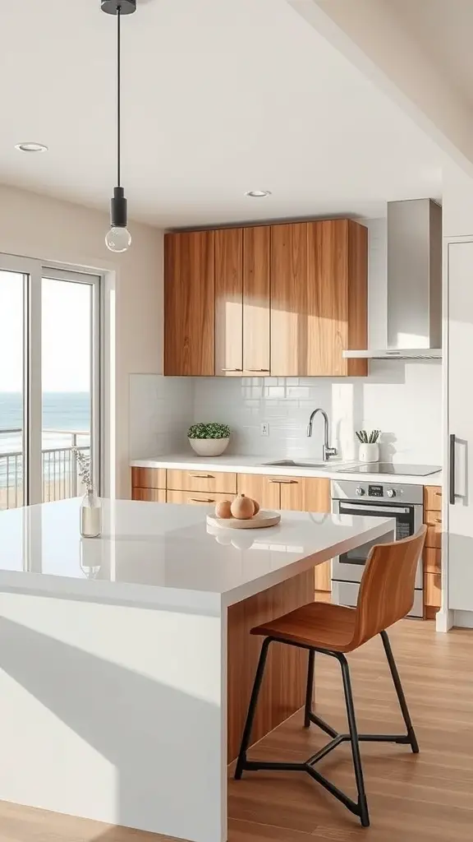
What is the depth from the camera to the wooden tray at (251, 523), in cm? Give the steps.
Edge pixels: (207, 523), (281, 518)
Physical span parallel to the image plane ≈ 27.6 cm
Apparent span = sqrt((281 - 207)^2 + (523 - 518)^2) = 74 px
Focal length ≈ 930 px
Depth = focal length * physical span / apparent span = 930 * 27.6 / 74 = 346.9 cm
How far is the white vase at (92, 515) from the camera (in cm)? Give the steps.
Edge pixels: (90, 492), (90, 538)
Physical span parallel to the image plane ≈ 16.2 cm
Apparent span = 538 - 492 = 46 px
Depth = focal length * physical span / apparent span = 930 * 16.2 / 46 = 327.5 cm
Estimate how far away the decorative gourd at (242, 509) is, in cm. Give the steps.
Edge pixels: (242, 494), (242, 520)
Physical span parallel to the image plane ≈ 9.6 cm
Apparent span = 520 - 494 = 26 px
Depth = focal length * physical span / apparent span = 930 * 9.6 / 26 = 343.4 cm
